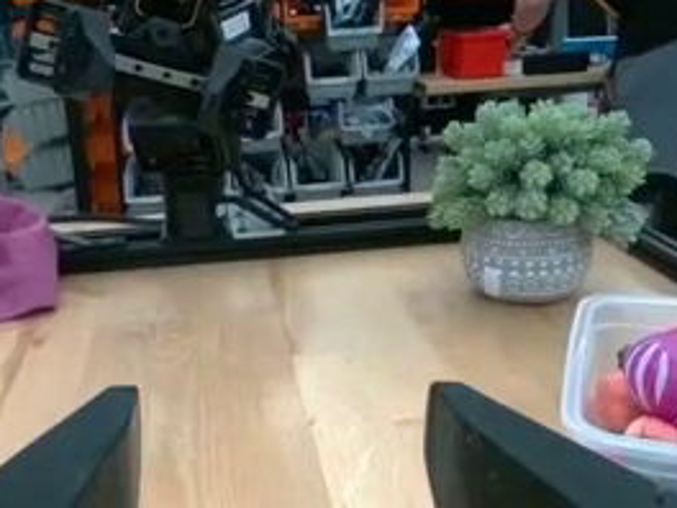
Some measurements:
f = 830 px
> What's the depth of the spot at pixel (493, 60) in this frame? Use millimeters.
It's 2422 mm away.
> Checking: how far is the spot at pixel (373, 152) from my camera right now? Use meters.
Approximately 2.356 m.
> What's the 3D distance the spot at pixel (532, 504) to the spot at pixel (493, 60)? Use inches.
Straight line: 96.1 in.
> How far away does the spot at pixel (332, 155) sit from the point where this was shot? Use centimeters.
Somewhere near 235.1 cm.
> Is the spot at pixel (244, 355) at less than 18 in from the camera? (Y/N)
N
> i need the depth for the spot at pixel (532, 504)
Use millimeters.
The depth is 80 mm.
